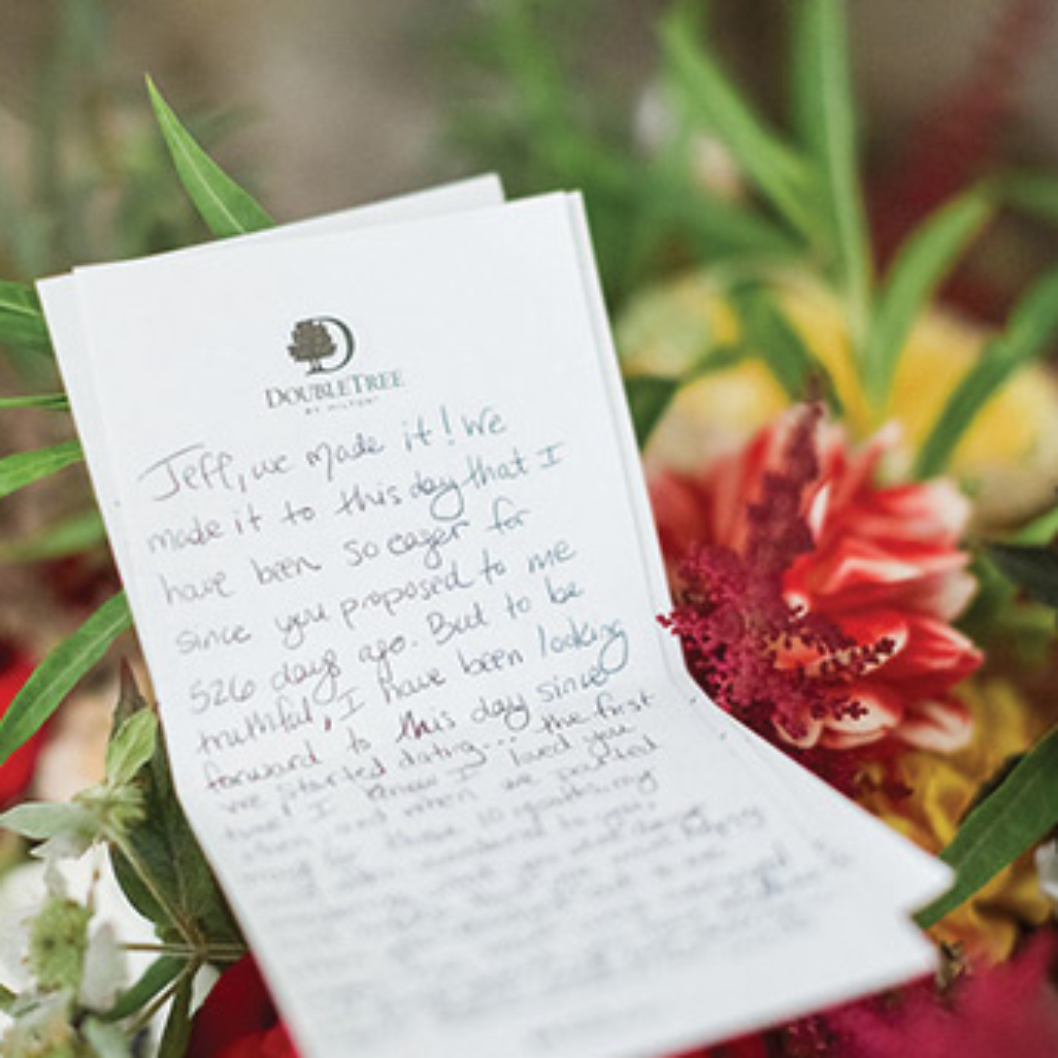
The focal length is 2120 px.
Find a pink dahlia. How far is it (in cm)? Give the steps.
Position in the image: (821, 592)
Edges: (719, 459), (941, 750)
Apparent size = sqrt((941 - 719)^2 + (750 - 459)^2) = 366 px
Physical size: about 5.5 cm
Distance = focal length * physical size / apparent size = 2120 * 5.5 / 366 = 31.9 cm
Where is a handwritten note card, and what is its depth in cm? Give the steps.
Position in the image: (453, 666)
Edges: (221, 249), (657, 1056)
Apparent size = sqrt((657 - 221)^2 + (1056 - 249)^2) = 917 px
Physical size: about 12.7 cm
Distance = focal length * physical size / apparent size = 2120 * 12.7 / 917 = 29.4 cm
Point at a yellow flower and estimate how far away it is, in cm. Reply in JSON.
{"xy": [926, 375], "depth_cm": 43.2}
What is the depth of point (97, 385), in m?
0.291
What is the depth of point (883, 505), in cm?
32.9
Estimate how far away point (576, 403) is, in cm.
30.7
